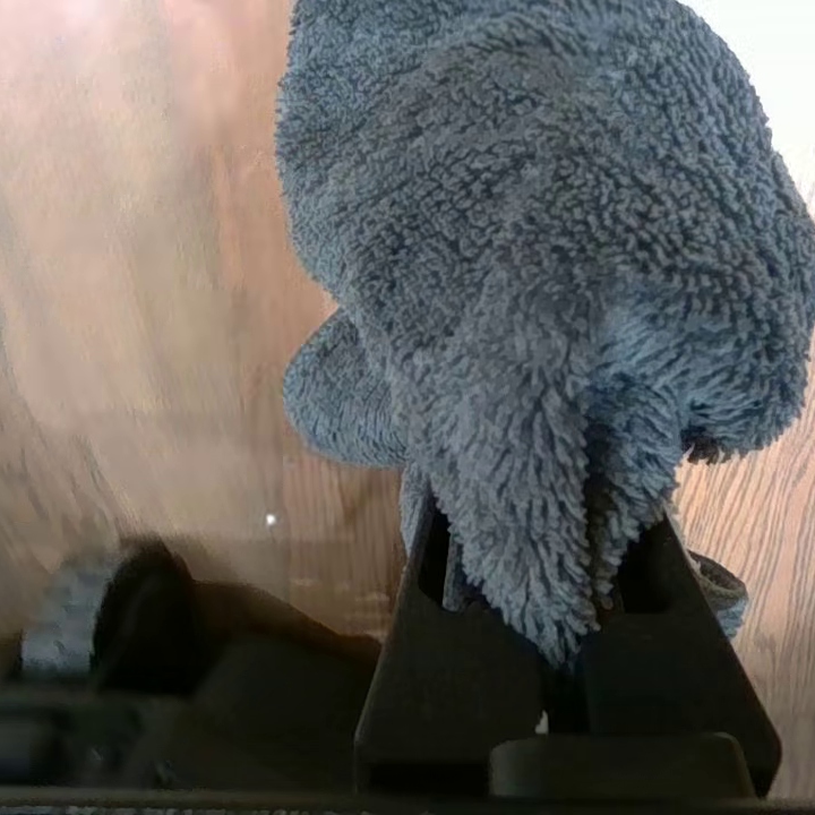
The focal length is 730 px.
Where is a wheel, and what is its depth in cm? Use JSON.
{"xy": [109, 637], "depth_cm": 49.9}
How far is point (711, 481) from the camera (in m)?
0.522
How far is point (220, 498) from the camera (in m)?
0.564
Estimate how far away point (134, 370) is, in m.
0.514
